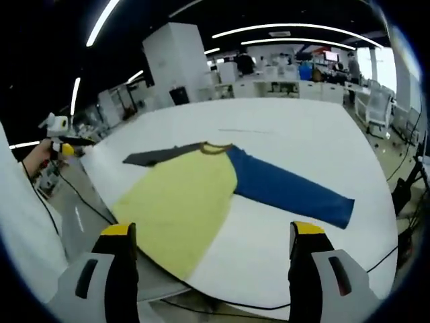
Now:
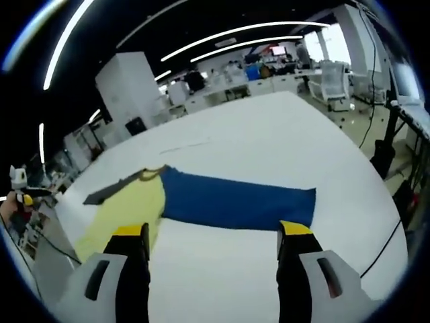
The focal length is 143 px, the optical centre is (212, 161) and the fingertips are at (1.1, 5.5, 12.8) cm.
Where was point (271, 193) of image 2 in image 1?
[325, 194]
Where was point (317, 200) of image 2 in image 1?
[353, 210]
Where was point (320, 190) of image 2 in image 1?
[356, 203]
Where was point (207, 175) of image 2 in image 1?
[273, 163]
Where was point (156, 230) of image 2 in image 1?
[229, 203]
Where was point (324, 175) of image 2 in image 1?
[361, 192]
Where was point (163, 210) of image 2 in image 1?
[236, 187]
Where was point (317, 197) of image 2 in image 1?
[354, 207]
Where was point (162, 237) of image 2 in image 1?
[233, 213]
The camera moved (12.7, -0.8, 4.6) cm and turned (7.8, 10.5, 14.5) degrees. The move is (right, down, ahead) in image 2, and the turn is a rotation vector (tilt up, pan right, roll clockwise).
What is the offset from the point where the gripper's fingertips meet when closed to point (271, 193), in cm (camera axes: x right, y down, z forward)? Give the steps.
In image 1: (325, 194)
Lens distortion: too large to triangulate
Estimated depth ~ 24.5 cm
Right of the camera ~ 11.0 cm
Down from the camera ~ 5.9 cm
From the fingertips = (right, down, depth) - fingertips = (11.0, 5.9, 24.5) - (1.1, 5.5, 12.8) = (9.9, 0.4, 11.7) cm
Between the fingers? no
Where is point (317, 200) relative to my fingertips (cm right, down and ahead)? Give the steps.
In image 1: (353, 210)
Lens distortion: too large to triangulate
Estimated depth ~ 19.0 cm
Right of the camera ~ 18.1 cm
Down from the camera ~ 6.7 cm
From the fingertips = (right, down, depth) - fingertips = (18.1, 6.7, 19.0) - (1.1, 5.5, 12.8) = (17.0, 1.2, 6.2) cm
Between the fingers? no
